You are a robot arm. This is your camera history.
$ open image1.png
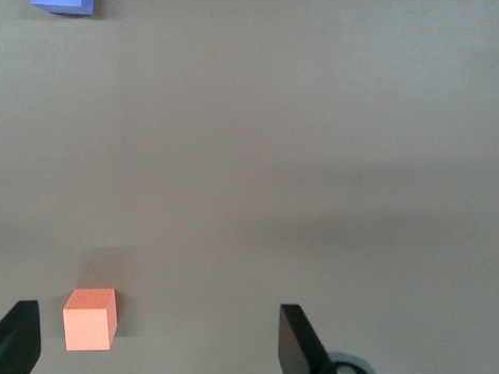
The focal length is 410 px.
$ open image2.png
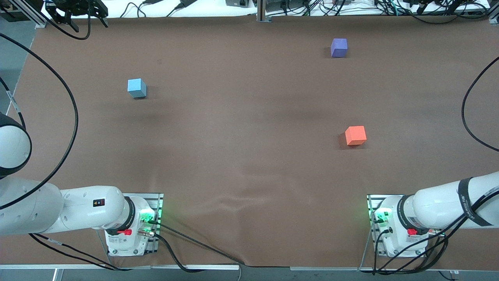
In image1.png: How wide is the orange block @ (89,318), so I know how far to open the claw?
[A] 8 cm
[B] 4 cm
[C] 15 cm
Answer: [A]
